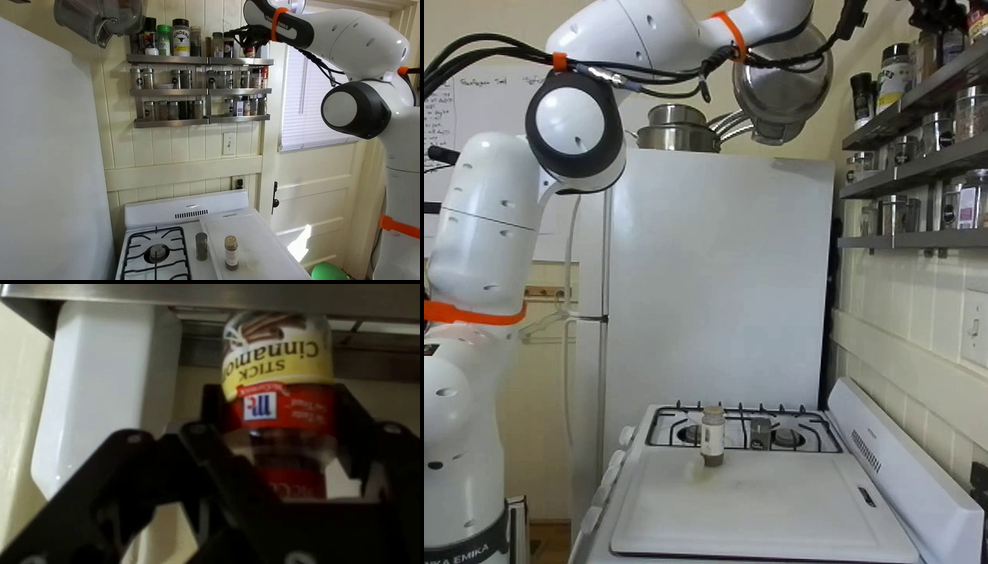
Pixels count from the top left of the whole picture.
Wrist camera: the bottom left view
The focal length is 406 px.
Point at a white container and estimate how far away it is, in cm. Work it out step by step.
Position in the image: (100, 381)
Endpoints: (45, 392), (172, 416)
Size in the image = √((172 - 45)² + (416 - 392)²) = 129 px
Physical size ≈ 5.7 cm
Distance = focal length · physical size / size in the image = 406 · 5.7 / 129 = 17.9 cm
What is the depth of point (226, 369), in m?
0.159
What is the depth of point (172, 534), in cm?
21.2
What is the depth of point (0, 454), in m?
0.203
